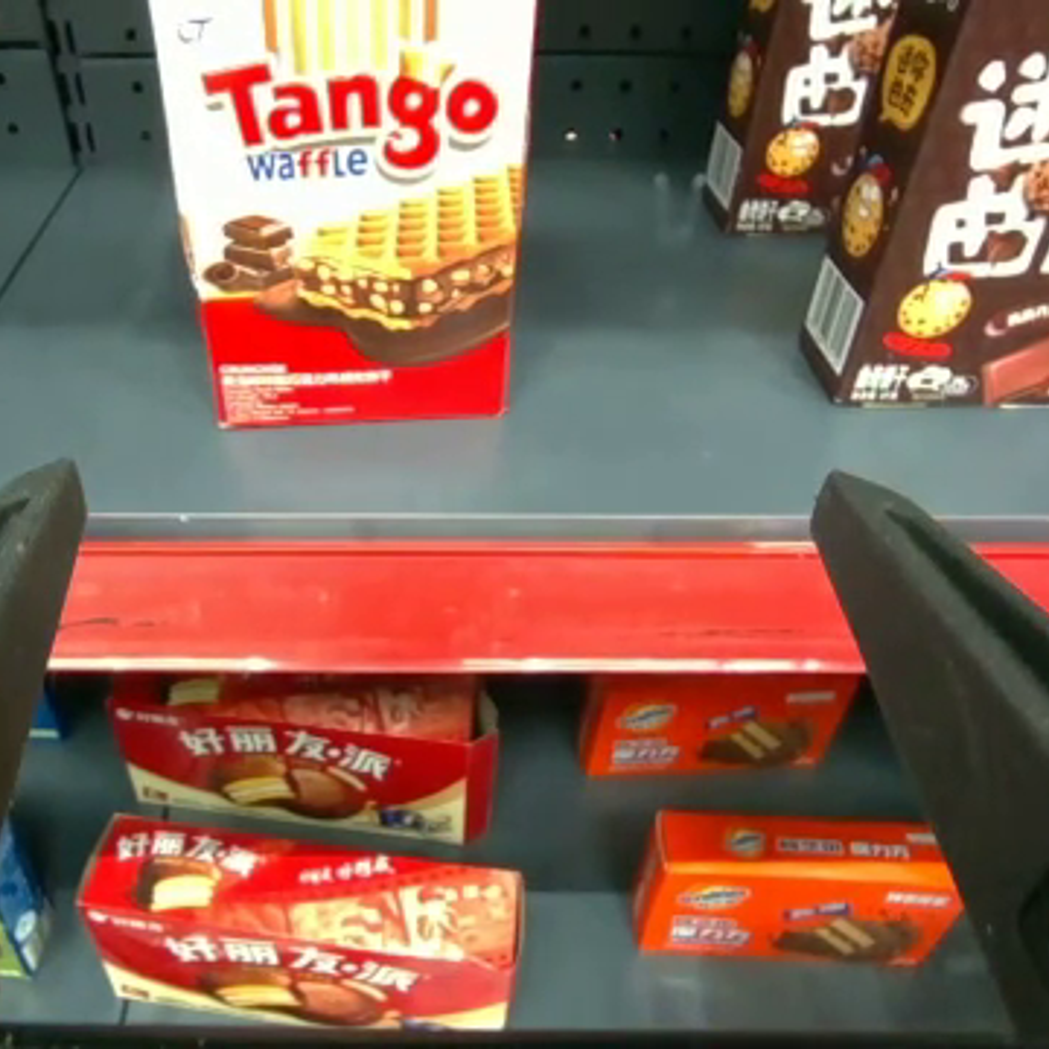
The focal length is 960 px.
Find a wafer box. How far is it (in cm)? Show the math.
Position in the image: (348, 199)
Endpoints: (179, 214), (523, 214)
Span in the image = 523 - 179 = 344 px
Physical span ~ 10.5 cm
Distance = focal length * physical span / span in the image = 960 * 10.5 / 344 = 29.3 cm
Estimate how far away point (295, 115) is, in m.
0.266
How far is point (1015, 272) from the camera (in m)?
0.306
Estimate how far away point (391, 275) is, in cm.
30.5
